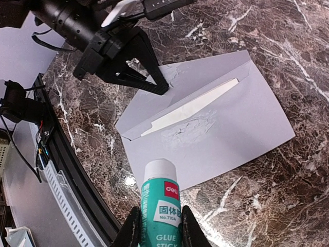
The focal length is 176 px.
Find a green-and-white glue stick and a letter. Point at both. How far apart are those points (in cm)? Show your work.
Green-and-white glue stick: at (160, 201), depth: about 8.3 cm
Letter: at (196, 107), depth: about 22.9 cm
Gap in the image plane: about 7.6 cm
Depth gap = 22.9 - 8.3 = 14.6 cm
Distance = sqrt(gap in the image plane^2 + depth gap^2) = sqrt(7.6^2 + 14.6^2) = 16.5 cm
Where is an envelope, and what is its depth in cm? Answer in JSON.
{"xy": [231, 128], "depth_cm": 20.4}
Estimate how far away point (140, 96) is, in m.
0.26
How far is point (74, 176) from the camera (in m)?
0.31
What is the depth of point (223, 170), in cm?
19.8
